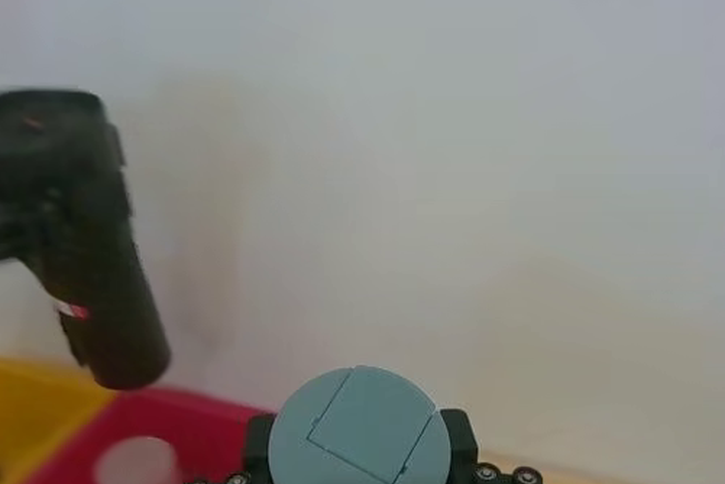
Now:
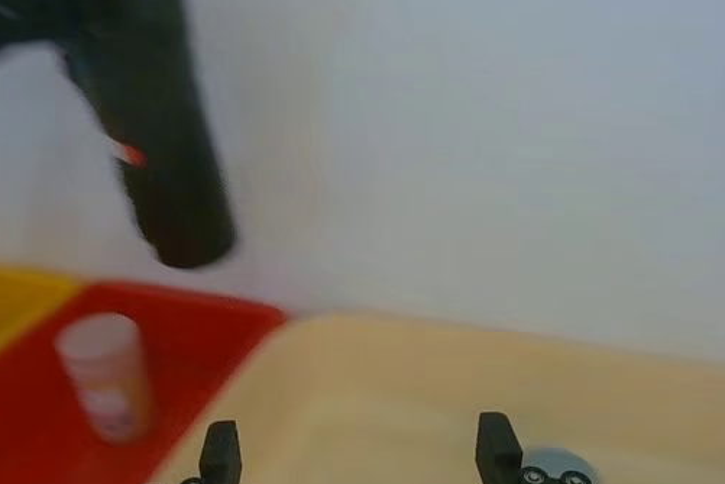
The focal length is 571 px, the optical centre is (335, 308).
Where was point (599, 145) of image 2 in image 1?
[651, 298]
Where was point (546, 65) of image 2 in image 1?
[596, 222]
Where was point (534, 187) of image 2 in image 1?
[582, 331]
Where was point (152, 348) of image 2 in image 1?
[185, 454]
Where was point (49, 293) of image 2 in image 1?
[81, 398]
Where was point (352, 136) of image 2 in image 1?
[393, 272]
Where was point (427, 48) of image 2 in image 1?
[473, 198]
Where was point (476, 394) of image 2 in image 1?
out of view
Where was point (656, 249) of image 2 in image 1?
[708, 396]
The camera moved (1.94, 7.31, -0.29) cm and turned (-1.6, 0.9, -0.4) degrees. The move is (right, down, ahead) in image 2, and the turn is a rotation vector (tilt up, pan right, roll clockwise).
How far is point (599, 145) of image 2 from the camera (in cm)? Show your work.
In image 1: (651, 298)
Lens distortion: small
With the camera's turn undone = (651, 298) rotated by (1.6, -0.9, 0.4) degrees = (640, 284)
Shift in y = 284 - 145 = 139 px
Pixels from centre = 284 - 308 = -24 px
Depth = (focal length · move down - pixels from centre · move ahead) / shift = (571 · 7.31 - (-24) · (-0.29)) / 139 = (4174.01 - 6.96) / 139 = 4167.05 / 139 = 30.0 cm
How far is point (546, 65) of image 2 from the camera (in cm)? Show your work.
In image 1: (596, 222)
Lens distortion: small
With the camera's turn undone = (596, 222) rotated by (1.6, -0.9, 0.4) degrees = (587, 208)
Shift in y = 208 - 65 = 143 px
Pixels from centre = 208 - 308 = -100 px
Depth = (focal length · move down - pixels from centre · move ahead) / shift = (571 · 7.31 - (-100) · (-0.29)) / 143 = (4174.01 - 29) / 143 = 4145.01 / 143 = 29.0 cm
